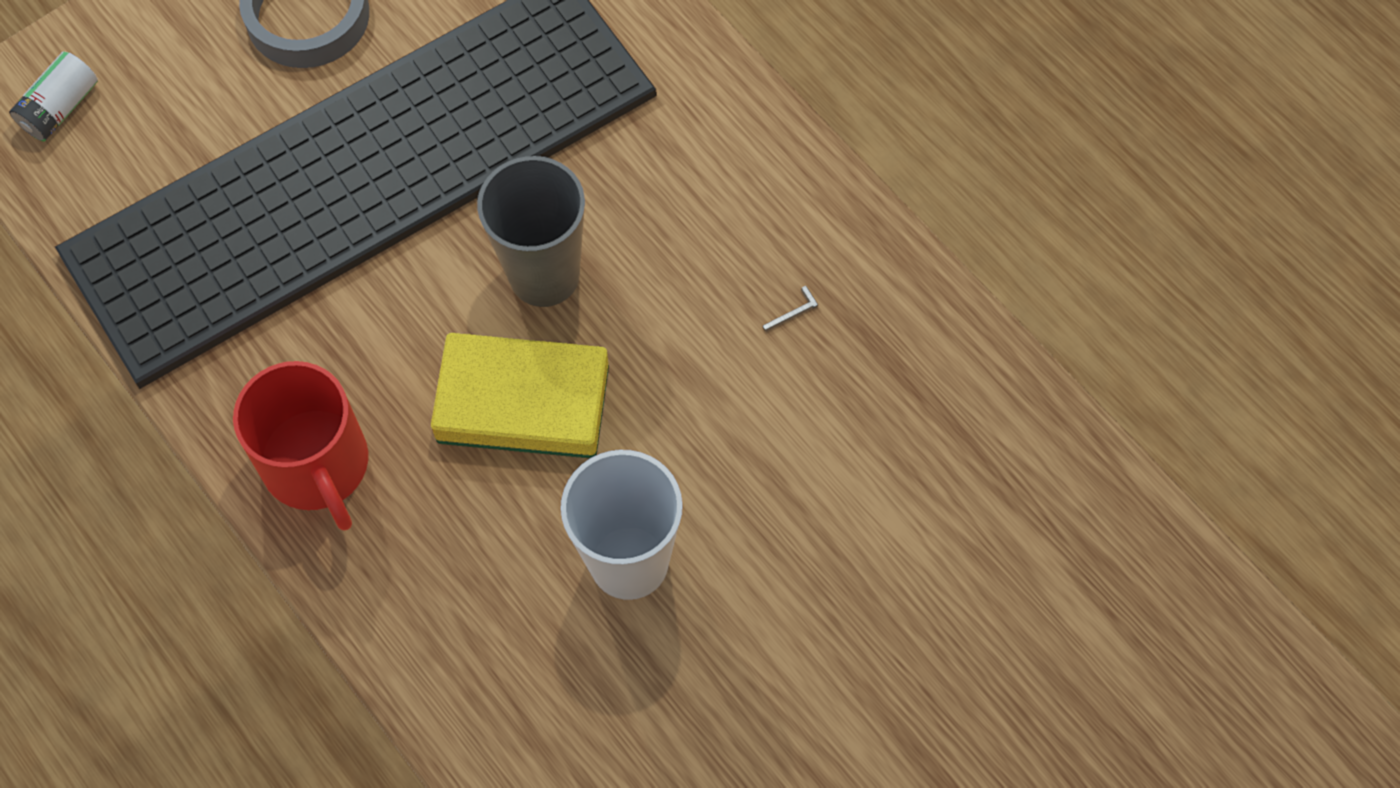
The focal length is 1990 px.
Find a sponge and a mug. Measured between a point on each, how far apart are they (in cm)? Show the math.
Sponge: at (520, 395), depth ≈ 136.4 cm
Mug: at (298, 430), depth ≈ 138.3 cm
Difference in the image plane ≈ 15.8 cm
Depth difference = 138.3 - 136.4 = 1.9 cm
Total distance = √(difference in the image plane² + depth difference²) = √(15.8² + 1.9²) = 15.9 cm
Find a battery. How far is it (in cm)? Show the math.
Position in the image: (53, 96)
Edge pixels: (23, 129), (83, 62)
Size in the image = √((83 - 23)² + (129 - 62)²) = 90 px
True size ≈ 6.7 cm
Distance from the camera = focal length · true size / size in the image = 1990 · 6.7 / 90 = 148.1 cm
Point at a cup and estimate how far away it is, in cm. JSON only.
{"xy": [532, 218], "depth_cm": 140.7}
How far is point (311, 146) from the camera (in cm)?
145.9
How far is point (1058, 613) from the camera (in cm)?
132.8
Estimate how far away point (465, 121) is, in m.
1.466
